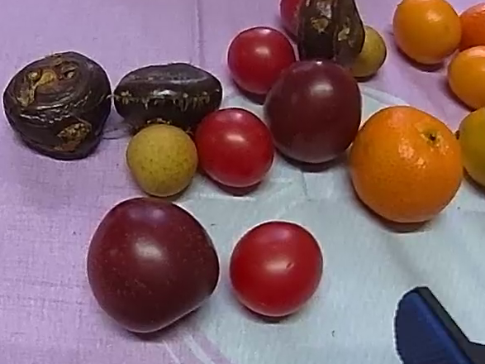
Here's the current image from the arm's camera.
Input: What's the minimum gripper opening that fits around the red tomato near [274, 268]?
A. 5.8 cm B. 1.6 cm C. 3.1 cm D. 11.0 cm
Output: C.
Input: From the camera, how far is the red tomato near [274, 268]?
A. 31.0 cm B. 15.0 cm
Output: B.
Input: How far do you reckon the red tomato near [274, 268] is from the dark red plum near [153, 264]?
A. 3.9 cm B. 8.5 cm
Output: A.
